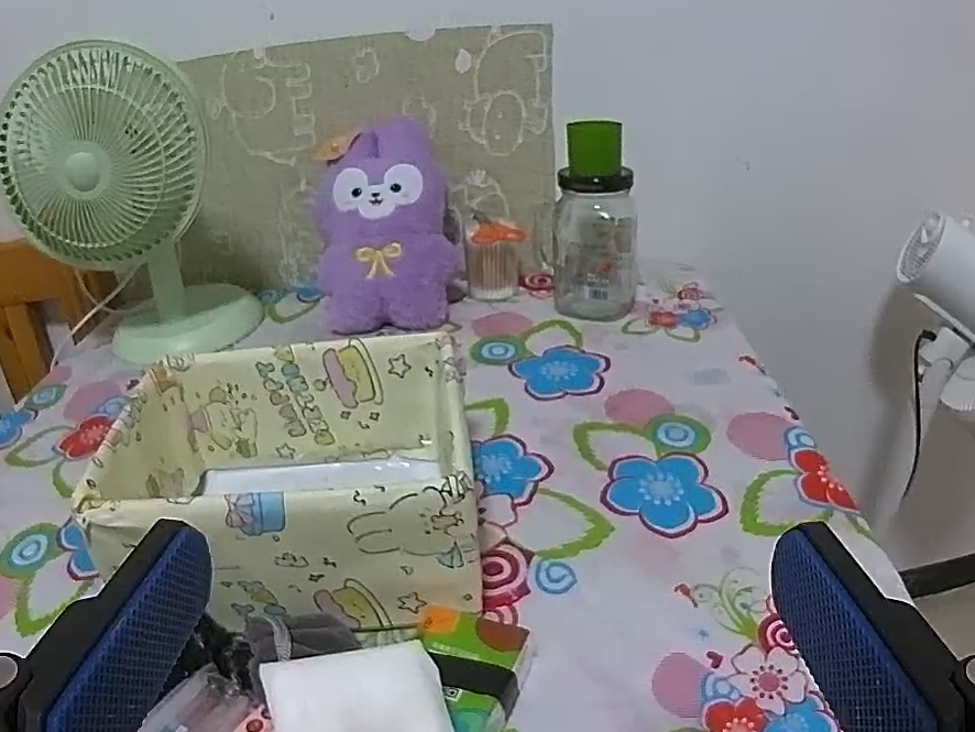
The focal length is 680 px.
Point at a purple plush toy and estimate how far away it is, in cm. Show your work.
Position in the image: (382, 230)
Edge pixels: (318, 230), (445, 222)
Size in the image = √((445 − 318)² + (230 − 222)²) = 127 px
Physical size ≈ 12.9 cm
Depth = focal length × physical size / size in the image = 680 × 12.9 / 127 = 69.1 cm
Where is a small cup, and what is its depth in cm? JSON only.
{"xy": [492, 258], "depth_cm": 69.1}
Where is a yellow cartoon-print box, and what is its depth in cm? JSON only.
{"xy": [319, 516], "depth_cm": 28.5}
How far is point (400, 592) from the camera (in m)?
0.313
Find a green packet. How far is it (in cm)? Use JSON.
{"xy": [483, 668], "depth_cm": 27.8}
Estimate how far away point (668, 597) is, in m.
0.336
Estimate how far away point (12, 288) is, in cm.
74.5
